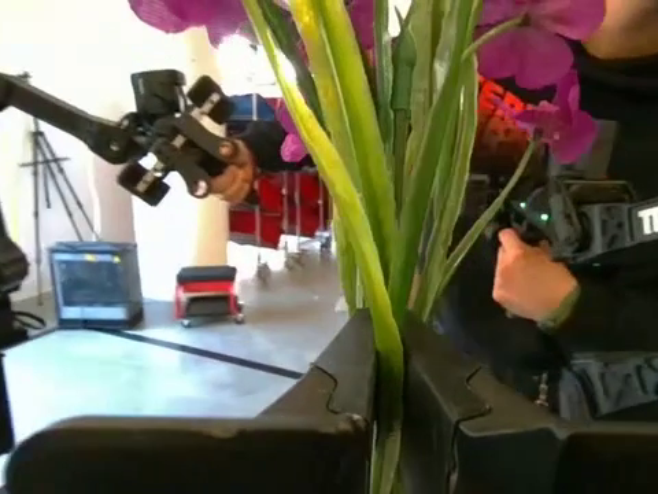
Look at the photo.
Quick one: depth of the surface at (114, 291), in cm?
299

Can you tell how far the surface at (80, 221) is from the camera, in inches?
131

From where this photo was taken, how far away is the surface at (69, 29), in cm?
296

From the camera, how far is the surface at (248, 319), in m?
3.14

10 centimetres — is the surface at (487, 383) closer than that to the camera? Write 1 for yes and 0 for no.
1

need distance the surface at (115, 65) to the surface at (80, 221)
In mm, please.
1152

